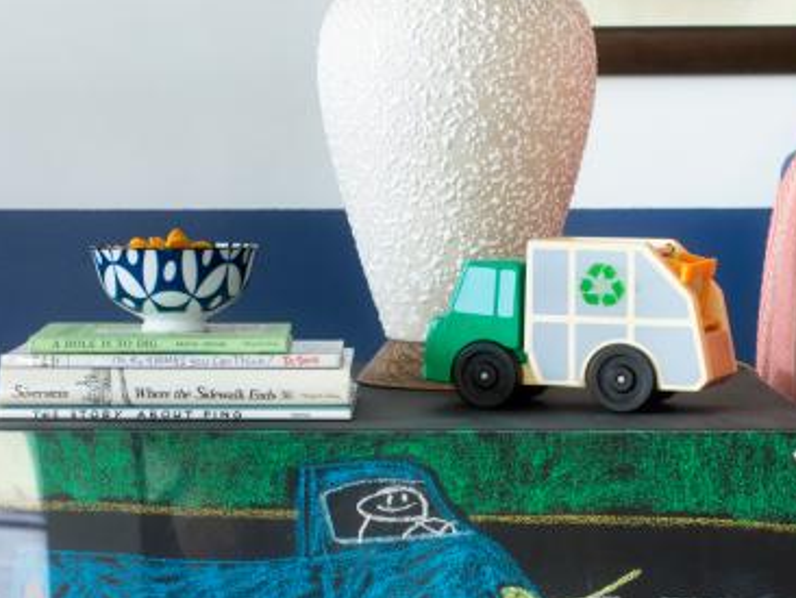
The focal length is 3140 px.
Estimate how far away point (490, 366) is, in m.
2.017
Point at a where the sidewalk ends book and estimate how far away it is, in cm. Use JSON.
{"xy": [181, 381], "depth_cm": 196.0}
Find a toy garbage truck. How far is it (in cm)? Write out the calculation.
Location: (583, 322)
Edges: (427, 335), (727, 312)
Span in pixels = √((727 - 427)² + (335 - 312)²) = 301 px
Physical span ≈ 19.3 cm
Distance = focal length · physical span / span in pixels = 3140 · 19.3 / 301 = 201.3 cm
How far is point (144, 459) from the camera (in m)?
1.928
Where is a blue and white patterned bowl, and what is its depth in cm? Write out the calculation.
Location: (175, 281)
Edges: (101, 283), (249, 277)
Span in pixels = √((249 - 101)² + (283 - 277)²) = 148 px
Physical span ≈ 9.9 cm
Distance = focal length · physical span / span in pixels = 3140 · 9.9 / 148 = 210.0 cm
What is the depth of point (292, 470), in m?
1.932
